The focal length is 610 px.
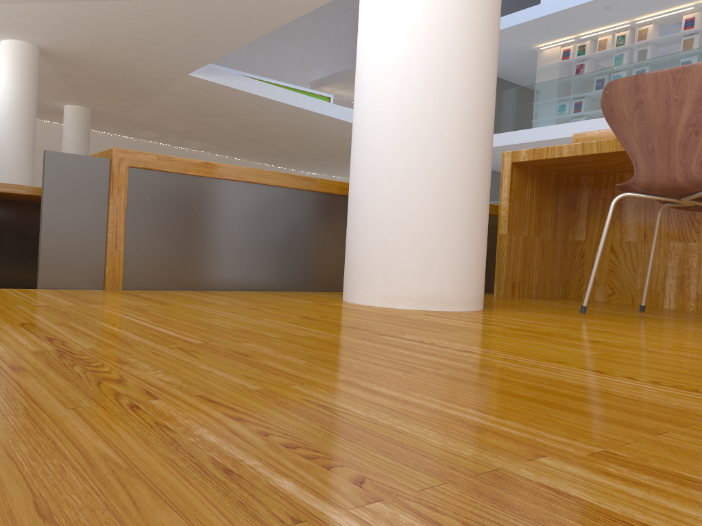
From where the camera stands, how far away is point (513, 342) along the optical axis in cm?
108

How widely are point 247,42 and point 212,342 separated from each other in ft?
23.3

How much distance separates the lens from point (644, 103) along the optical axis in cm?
170

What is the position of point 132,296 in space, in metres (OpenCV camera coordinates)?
(-0.56, 0.09, 1.56)

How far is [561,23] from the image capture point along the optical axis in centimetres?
1002

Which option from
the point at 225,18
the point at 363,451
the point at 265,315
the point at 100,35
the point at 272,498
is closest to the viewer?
the point at 272,498

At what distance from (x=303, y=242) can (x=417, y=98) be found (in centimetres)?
73

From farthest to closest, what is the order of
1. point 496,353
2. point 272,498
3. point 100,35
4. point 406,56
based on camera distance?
1. point 100,35
2. point 406,56
3. point 496,353
4. point 272,498

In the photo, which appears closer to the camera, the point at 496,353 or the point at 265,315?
the point at 496,353

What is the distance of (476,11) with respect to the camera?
168cm

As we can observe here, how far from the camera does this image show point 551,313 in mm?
1806

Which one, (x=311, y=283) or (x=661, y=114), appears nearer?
(x=661, y=114)

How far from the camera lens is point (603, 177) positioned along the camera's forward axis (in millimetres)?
2636

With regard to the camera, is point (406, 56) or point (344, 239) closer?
point (406, 56)

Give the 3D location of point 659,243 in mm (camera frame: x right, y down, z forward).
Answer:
(1236, -78, 2439)

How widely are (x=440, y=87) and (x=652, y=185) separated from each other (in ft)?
2.20

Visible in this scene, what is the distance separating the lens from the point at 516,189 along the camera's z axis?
2.50 meters

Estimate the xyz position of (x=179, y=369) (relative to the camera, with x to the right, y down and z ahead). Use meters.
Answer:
(-0.19, 0.12, 0.68)

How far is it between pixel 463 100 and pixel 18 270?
10.8 feet

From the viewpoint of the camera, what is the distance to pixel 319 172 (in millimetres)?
15127

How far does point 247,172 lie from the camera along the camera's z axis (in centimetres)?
201

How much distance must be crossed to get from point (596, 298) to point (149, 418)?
248cm

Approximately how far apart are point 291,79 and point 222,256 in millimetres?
13574
